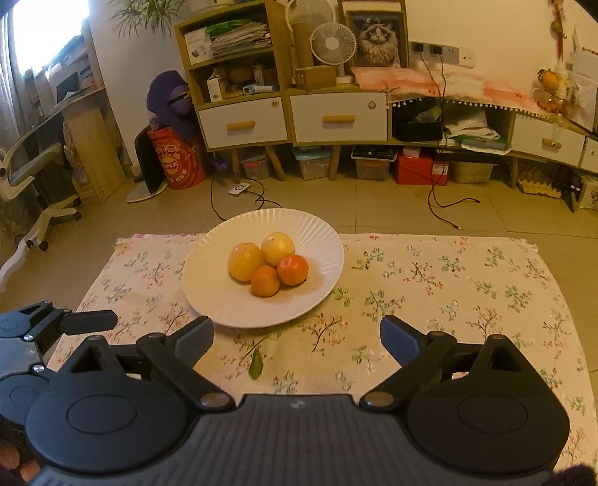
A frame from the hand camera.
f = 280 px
- Tell me the distance between the camera and the white ribbed plate near (321,239). Say it as you would aloud.
- thirty-eight centimetres
- Does the long sideboard near (336,119) appear closer to the camera than the green leaf near (256,365) in this picture? Write 1 for yes and 0 for no.
- 0
- the depth at the floral tablecloth near (448,283)? Say it as you would aloud.
- thirty-two centimetres
- What distance separates the spot at (157,124) from the camera? Say it as you would aloud.
- one hundred fifteen centimetres
- From where this photo was taken, how far away is the spot at (260,181)? Say it as you would aloud.
- one hundred twenty-four centimetres
- When you look at this picture and think about how far things are from the camera, which would you say is nearer, the spot at (90,355) or the spot at (298,200)?
- the spot at (90,355)
- Find the depth of the spot at (391,174). Say it as you would aloud.
- one hundred fifteen centimetres
- What distance separates the spot at (472,107) from the camera? Say it as you would aloud.
- eighty-four centimetres
